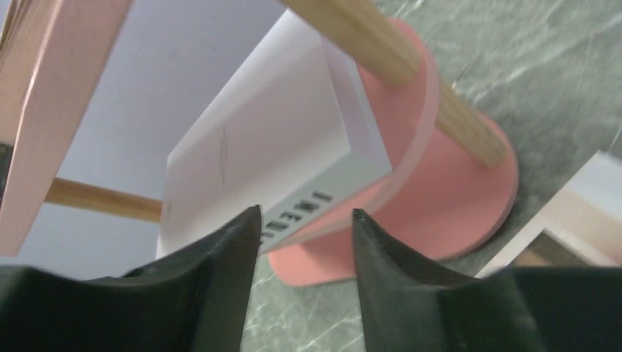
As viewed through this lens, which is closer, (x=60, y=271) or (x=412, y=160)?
(x=412, y=160)

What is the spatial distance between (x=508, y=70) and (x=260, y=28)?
40.3cm

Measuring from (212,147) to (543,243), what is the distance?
0.957 feet

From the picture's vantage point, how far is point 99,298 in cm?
4.4

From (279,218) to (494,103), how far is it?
0.29 m

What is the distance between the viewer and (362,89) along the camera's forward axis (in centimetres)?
22.2

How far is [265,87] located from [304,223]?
0.382 ft

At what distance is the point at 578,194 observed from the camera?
9.12 inches

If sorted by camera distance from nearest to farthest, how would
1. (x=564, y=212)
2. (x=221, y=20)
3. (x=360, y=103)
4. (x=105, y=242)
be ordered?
(x=360, y=103), (x=564, y=212), (x=221, y=20), (x=105, y=242)

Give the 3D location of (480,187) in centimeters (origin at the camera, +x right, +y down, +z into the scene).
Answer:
(16.4, 1.3, 31.7)

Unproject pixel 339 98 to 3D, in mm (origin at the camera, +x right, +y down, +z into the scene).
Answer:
(14, -47, 195)

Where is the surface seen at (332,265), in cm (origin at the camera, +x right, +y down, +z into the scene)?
(2.2, 12.4, 43.2)

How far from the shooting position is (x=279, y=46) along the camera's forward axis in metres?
0.27

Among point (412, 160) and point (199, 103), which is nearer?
point (412, 160)

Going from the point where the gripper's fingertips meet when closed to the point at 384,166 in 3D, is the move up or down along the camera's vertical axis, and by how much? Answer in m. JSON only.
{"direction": "up", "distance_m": 0.023}

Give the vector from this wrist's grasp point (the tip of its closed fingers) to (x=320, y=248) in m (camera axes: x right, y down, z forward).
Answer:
(0.011, 0.087, 0.309)

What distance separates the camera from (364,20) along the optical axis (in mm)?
173

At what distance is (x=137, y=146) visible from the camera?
55.8cm

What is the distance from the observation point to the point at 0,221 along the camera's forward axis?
0.19m

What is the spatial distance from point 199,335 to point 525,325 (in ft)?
0.22

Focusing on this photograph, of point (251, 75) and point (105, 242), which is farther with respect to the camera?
point (105, 242)

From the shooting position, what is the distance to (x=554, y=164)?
30.0 cm

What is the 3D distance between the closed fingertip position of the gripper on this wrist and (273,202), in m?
0.06

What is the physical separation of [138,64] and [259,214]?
0.48 m

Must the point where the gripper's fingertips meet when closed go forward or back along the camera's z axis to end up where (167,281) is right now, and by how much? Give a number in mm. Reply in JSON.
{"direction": "back", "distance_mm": 86}

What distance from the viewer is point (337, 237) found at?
1.441 feet

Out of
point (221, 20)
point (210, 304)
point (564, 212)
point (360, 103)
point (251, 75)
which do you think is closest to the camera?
point (210, 304)
